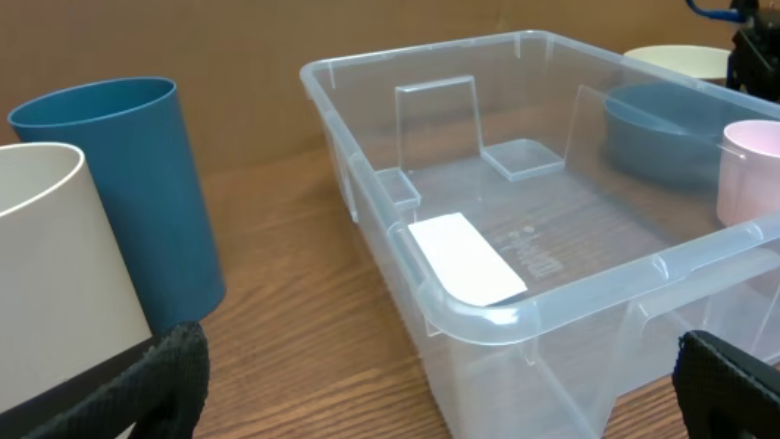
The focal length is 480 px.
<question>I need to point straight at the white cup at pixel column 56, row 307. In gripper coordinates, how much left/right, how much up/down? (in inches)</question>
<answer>left by 6.6 / down by 2.7</answer>
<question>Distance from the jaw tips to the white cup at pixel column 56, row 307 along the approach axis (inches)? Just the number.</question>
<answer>3.4</answer>
